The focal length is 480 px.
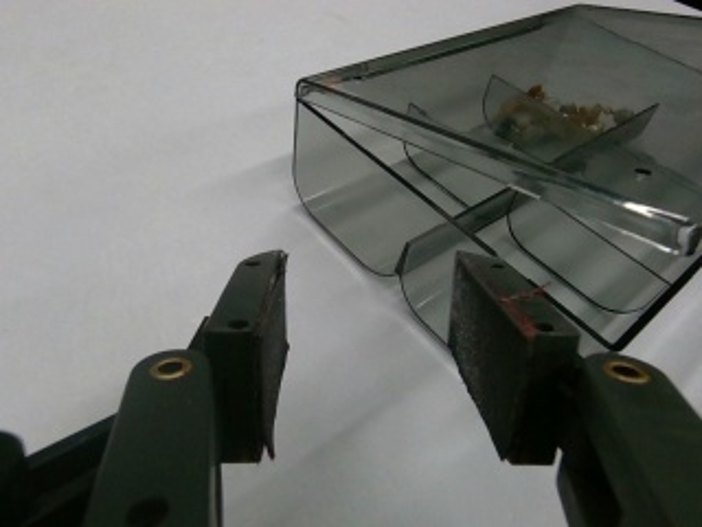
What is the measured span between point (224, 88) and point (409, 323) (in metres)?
0.16

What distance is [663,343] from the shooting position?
175 millimetres

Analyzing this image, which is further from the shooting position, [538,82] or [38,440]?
[538,82]

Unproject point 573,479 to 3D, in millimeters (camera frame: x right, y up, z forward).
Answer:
(32, -31, 69)

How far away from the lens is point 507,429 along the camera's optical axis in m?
0.08

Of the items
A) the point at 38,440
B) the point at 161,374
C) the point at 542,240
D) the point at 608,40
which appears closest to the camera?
the point at 161,374

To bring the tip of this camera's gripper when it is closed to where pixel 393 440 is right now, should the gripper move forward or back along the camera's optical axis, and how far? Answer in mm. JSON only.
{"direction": "forward", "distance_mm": 22}

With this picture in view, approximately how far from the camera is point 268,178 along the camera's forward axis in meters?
0.20

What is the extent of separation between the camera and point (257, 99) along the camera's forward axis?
24.0cm

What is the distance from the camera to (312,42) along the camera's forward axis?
0.952ft

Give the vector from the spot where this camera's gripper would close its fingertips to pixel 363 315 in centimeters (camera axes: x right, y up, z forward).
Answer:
(0.1, -1.0, 4.8)

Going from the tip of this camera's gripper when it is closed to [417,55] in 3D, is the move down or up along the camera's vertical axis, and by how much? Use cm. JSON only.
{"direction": "up", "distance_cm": 9.2}

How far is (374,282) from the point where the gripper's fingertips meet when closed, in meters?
0.06

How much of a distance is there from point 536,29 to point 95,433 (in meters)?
0.26

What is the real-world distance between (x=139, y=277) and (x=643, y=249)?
20.0cm

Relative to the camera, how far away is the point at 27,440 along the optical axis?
118mm

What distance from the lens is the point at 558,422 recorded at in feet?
0.24

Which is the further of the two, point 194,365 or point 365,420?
point 365,420

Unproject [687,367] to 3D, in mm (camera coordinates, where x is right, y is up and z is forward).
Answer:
(116, -36, 170)

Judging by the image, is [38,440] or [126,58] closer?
[38,440]

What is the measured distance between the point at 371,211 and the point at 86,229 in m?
0.10

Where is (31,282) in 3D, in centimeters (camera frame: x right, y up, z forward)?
(-10.4, -0.6, 14.9)

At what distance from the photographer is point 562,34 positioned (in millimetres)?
253

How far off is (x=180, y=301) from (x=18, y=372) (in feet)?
0.16

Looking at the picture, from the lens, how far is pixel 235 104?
0.23m

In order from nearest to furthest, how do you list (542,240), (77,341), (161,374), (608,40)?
(161,374) < (77,341) < (542,240) < (608,40)

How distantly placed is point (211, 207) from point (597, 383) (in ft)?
0.50
